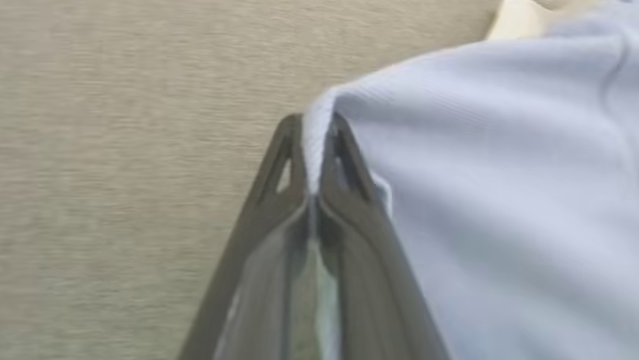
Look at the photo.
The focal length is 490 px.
point (237, 172) range from camera (inches): 8
camera range to the blue fabric at (606, 223) (inches): 7
sensor-to-point (596, 216) distance (inches): 7
the blue fabric at (606, 223) to point (237, 172) straight line (inches): 5
point (620, 58) camera range (inches): 7
camera-to-point (585, 217) distance (inches): 7
point (90, 87) depth value (inches): 8
